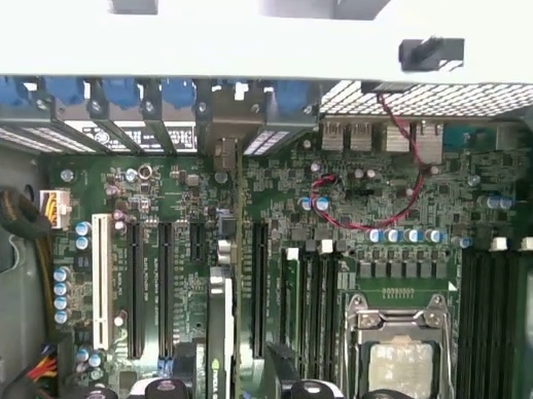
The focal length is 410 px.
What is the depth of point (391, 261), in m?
0.271
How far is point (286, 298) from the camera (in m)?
0.270
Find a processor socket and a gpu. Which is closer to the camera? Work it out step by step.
Processor socket: at (399, 362), depth ~ 26.9 cm
Gpu: at (219, 357), depth ~ 18.8 cm
Comparison: 18.8 < 26.9
Closer: gpu
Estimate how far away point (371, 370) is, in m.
0.269
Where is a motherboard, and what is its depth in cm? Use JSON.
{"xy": [183, 192], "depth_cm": 26.6}
